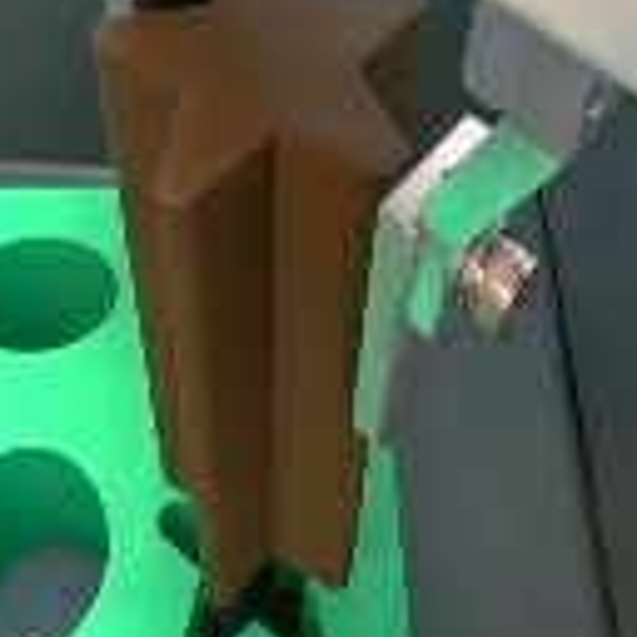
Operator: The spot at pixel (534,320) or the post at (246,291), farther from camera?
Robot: spot at pixel (534,320)
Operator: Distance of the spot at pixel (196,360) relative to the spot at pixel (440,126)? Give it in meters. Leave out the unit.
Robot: 0.250
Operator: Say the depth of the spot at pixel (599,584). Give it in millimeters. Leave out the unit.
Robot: 283
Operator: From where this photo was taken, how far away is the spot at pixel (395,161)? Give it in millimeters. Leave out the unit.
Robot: 112
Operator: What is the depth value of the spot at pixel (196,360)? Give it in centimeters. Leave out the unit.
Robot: 12.6
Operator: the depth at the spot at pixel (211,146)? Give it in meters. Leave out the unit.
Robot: 0.114
